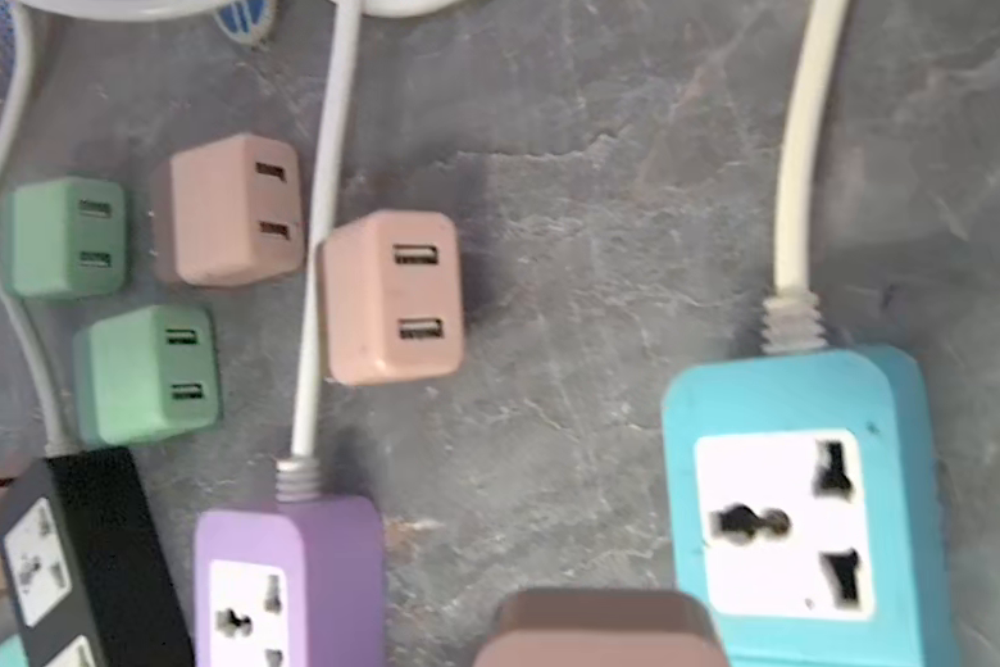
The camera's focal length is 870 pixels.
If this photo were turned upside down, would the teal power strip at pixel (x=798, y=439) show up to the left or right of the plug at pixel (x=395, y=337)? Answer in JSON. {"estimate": "left"}
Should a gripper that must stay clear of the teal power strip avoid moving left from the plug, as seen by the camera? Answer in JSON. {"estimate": "no"}
